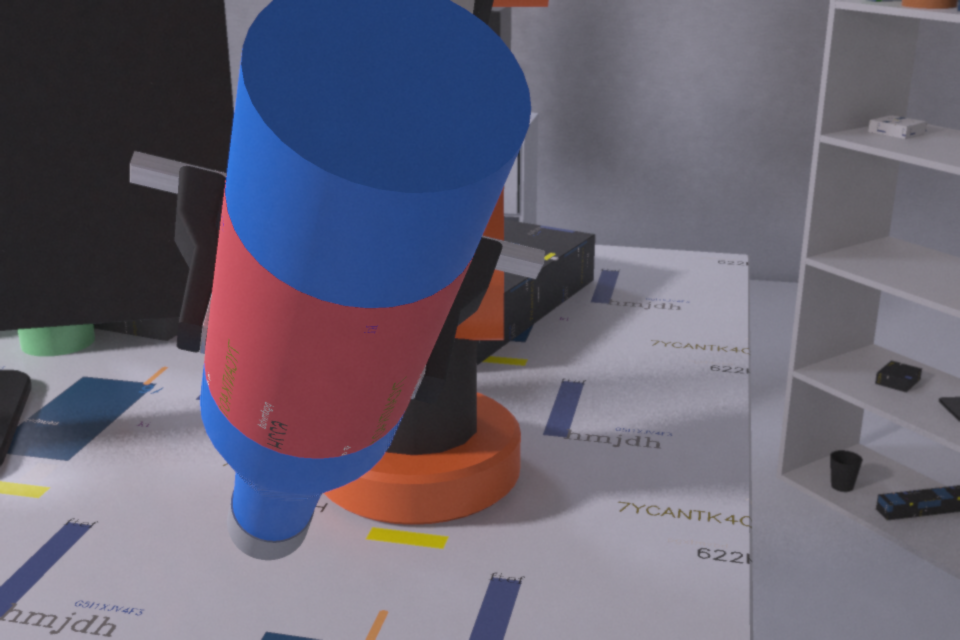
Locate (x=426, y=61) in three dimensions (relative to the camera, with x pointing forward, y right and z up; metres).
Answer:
(0.230, -0.011, 0.054)

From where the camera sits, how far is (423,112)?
222 millimetres

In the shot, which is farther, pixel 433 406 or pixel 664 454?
pixel 664 454

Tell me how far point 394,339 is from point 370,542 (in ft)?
1.40

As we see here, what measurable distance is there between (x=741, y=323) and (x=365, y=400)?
75.0cm

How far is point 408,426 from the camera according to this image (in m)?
0.68

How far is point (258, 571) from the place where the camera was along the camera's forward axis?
0.64 meters

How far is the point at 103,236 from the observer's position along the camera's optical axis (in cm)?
76.2

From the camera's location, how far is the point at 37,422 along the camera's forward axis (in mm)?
808

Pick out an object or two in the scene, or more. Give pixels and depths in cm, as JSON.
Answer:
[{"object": "bottle", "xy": [345, 238], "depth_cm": 22.1}]

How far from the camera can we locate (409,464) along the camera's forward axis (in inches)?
26.72

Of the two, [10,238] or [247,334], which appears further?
[10,238]

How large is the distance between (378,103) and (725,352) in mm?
741

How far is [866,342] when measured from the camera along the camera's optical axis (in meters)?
2.60

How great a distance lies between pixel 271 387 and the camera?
0.27 m

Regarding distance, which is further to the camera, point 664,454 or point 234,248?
point 664,454

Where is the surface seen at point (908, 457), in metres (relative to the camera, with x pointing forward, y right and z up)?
(2.678, 1.039, -0.334)

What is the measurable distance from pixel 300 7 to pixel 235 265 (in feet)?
0.20
